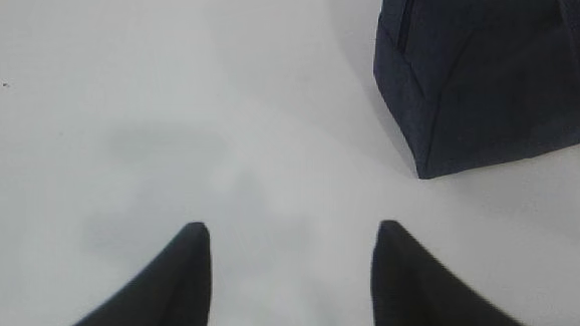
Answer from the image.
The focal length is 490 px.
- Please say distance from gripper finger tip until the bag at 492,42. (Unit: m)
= 0.162
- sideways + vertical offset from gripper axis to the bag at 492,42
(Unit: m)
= right by 0.095 / up by 0.026
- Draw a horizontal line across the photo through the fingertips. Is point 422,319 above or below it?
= below
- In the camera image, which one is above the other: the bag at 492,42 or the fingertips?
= the bag at 492,42
